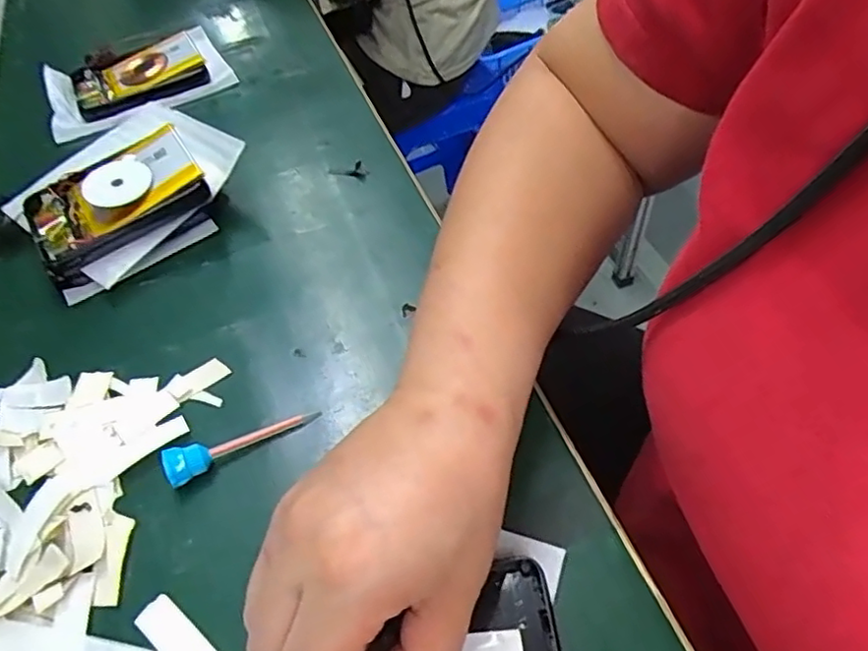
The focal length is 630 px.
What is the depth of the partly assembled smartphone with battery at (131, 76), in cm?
53.4
